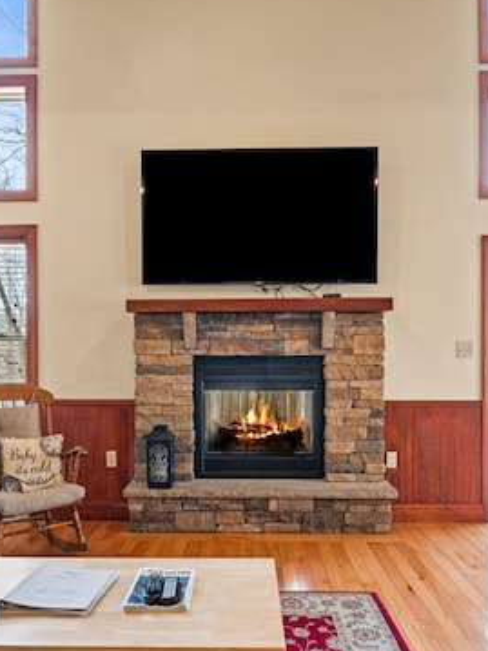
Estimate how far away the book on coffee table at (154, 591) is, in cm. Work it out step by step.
Edge pixels: (129, 588), (192, 588)
Real span ≈ 20.6 cm
Span in the image = 192 - 129 = 63 px
Focal length ≈ 590 px
Depth = focal length · real span / span in the image = 590 · 20.6 / 63 = 192.9 cm
